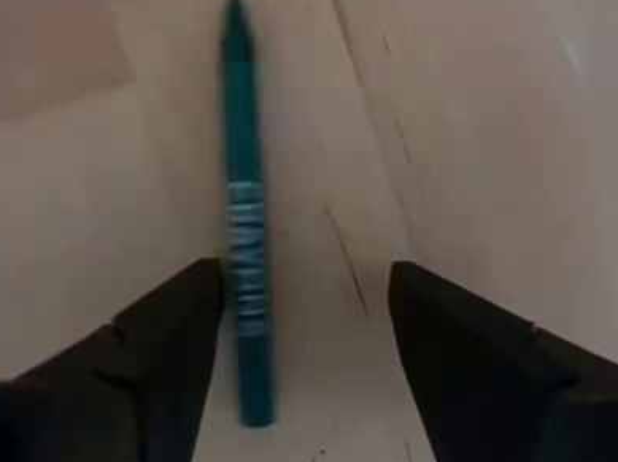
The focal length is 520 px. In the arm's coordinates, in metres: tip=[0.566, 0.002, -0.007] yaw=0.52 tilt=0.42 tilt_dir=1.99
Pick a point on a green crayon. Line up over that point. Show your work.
Green crayon: pixel (243, 211)
Going straight down, the gripper lands at: (314, 290)
Gap right in the image ≈ -0.015 m
Gap up in the image ≈ 0.017 m
Image right, in the arm's axes = (cos(yaw), sin(yaw)) = (cos(0.52), sin(0.52)) = (0.868, 0.497)
Image up, in the arm's axes = (-sin(yaw), cos(yaw)) = (-0.497, 0.868)
Move = gap right × image right + gap up × image up = -0.015 × (0.868, 0.497) + 0.017 × (-0.497, 0.868) = (-0.021, 0.007) m
New position = tip + move = (0.566, 0.002) + (-0.021, 0.007) = (0.545, 0.009) m
Length of the move = √((-0.021)² + 0.007²) = 0.022 m
Lined up already (within 0.02 m)? 0.022 ≥ 0.02, so no
